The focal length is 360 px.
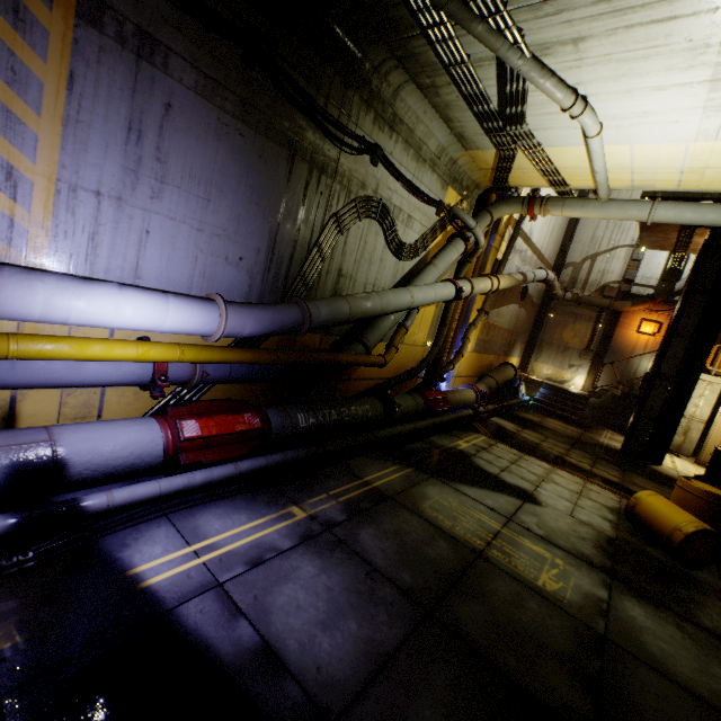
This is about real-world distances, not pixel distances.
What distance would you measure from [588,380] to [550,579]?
17666mm

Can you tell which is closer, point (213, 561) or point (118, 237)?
point (213, 561)

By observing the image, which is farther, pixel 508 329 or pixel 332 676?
pixel 508 329

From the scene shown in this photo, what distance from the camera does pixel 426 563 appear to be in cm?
447

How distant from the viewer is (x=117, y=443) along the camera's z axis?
13.4ft

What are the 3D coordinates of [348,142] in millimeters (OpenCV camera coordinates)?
(-221, -4082, 6750)

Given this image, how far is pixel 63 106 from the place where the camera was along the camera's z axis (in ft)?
12.4

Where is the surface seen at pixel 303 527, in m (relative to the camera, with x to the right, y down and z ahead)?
(-0.71, 2.10, 4.53)

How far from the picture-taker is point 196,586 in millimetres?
3338

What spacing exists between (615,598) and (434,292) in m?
6.27

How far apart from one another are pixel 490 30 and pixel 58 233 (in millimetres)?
6203

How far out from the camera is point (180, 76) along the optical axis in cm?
446

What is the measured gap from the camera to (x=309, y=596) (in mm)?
3553

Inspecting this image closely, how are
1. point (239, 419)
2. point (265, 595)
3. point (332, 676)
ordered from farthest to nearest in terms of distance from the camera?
point (239, 419)
point (265, 595)
point (332, 676)

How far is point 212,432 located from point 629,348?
68.3 ft

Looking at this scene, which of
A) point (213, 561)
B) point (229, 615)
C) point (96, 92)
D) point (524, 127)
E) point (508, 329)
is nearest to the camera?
point (229, 615)

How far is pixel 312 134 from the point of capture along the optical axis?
6.12 metres

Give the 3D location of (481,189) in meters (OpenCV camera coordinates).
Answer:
(3.70, -5.21, 11.01)

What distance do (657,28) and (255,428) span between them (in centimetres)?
754

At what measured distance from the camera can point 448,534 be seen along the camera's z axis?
17.1ft

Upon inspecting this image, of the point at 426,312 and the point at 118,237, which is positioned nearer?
the point at 118,237

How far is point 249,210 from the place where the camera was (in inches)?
223

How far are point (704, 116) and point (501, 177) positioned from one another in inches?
177
